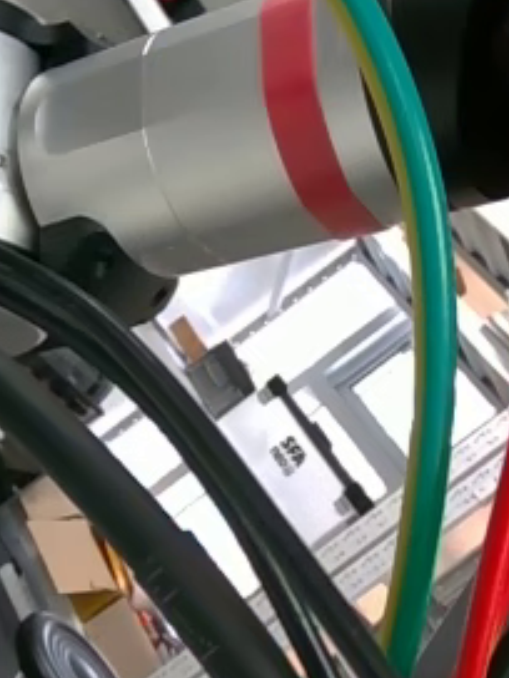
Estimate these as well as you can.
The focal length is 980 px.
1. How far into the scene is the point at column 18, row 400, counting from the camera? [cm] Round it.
9
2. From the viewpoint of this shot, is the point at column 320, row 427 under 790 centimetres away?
Yes.
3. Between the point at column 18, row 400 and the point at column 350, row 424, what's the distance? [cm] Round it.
381
